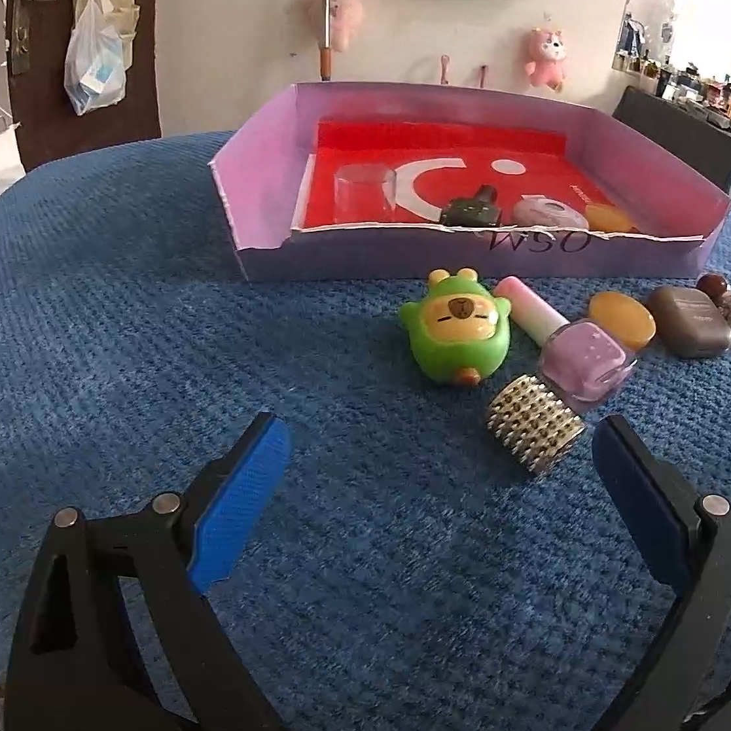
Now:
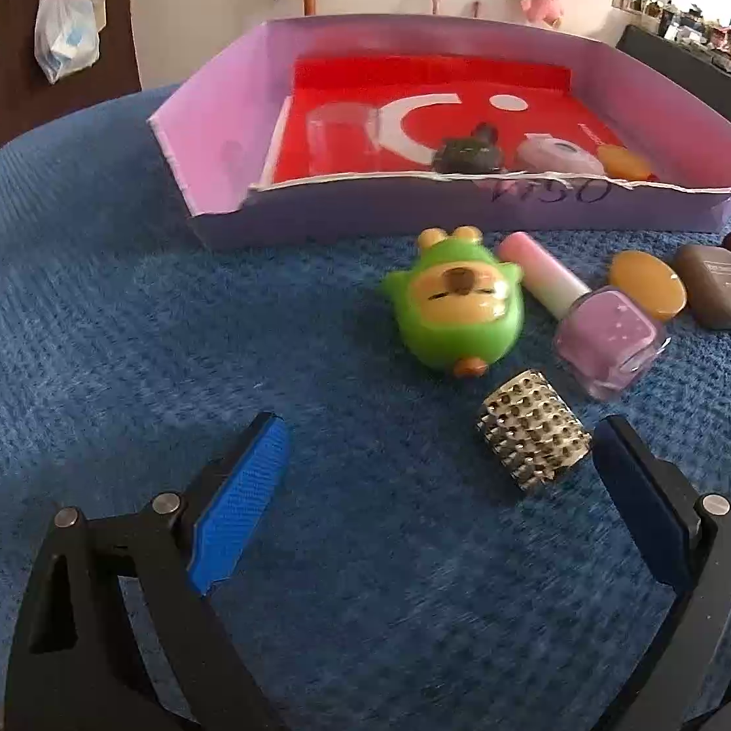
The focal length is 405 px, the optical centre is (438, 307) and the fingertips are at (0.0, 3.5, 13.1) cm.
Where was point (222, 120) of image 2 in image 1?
[262, 171]
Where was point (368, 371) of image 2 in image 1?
[385, 382]
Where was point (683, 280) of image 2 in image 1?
[655, 315]
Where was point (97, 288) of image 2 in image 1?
[144, 304]
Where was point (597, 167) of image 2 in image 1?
[581, 222]
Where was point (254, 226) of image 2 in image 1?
[292, 260]
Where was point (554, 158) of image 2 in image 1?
[544, 215]
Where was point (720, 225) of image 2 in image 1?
[695, 270]
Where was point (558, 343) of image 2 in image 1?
[542, 364]
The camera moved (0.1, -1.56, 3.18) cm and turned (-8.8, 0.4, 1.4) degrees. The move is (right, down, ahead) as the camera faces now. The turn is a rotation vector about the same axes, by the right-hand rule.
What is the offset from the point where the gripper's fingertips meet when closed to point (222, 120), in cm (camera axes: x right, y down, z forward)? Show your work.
In image 1: (262, 171)
Lens distortion: too large to triangulate
Estimated depth ≈ 17.9 cm
Right of the camera ≈ -11.6 cm
Down from the camera ≈ -10.1 cm
From the fingertips = (right, down, depth) - fingertips = (-11.6, -10.1, 17.9) - (0.0, 3.5, 13.1) = (-11.6, -13.6, 4.8) cm
If I closed now, would that point be between the fingertips? no
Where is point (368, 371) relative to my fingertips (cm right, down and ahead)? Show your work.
In image 1: (385, 382)
Lens distortion: small
Corrected for the turn = (385, 382) rotated by (8.8, -0.4, -1.4) degrees = (384, 320)
Shift in y = 320 - 371 = -51 px
Pixels from centre = 320 - 307 = 13 px
Depth = (focal length · move down - pixels from centre · move ahead) / shift = (405 · (-1.56) - 13 · 3.18) / (-51) = (-631.8 - 41.34) / (-51) = -673.14 / (-51) = 13.2 cm
Right of the camera = (x - centre x) · depth / focal length = (368 - 438) · 13.2 / 405 = -2.3 cm
Down from the camera = (y - centre y) · depth / focal length = (371 - 307) · 13.2 / 405 = 2.1 cm
From the fingertips = (right, down, depth) - fingertips = (-2.3, 2.1, 13.2) - (0.0, 3.5, 13.1) = (-2.3, -1.4, 0.1) cm
If I closed now, would that point be between the fingertips? maybe
